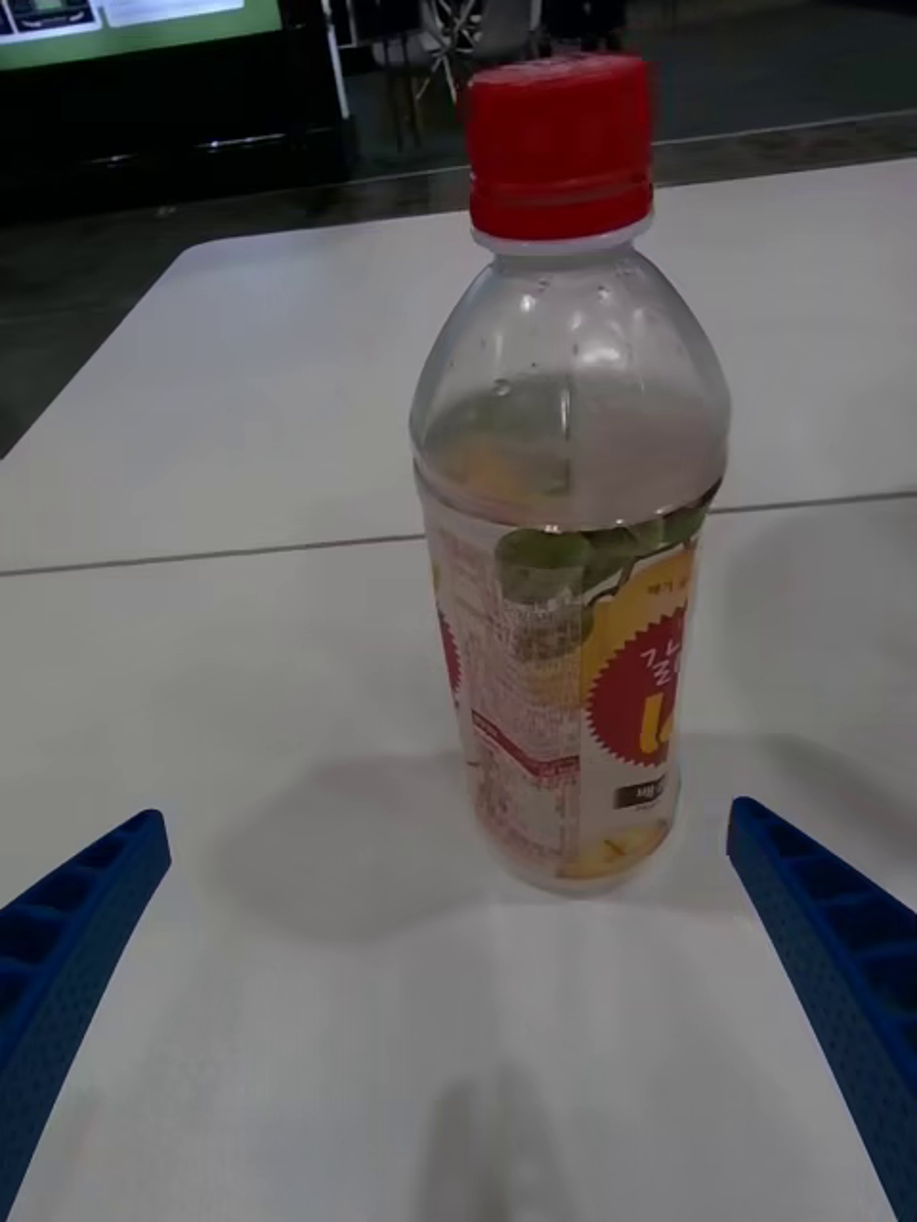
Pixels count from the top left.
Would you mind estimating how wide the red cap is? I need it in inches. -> Around 1.2 in.
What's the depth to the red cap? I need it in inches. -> Around 4.6 in.
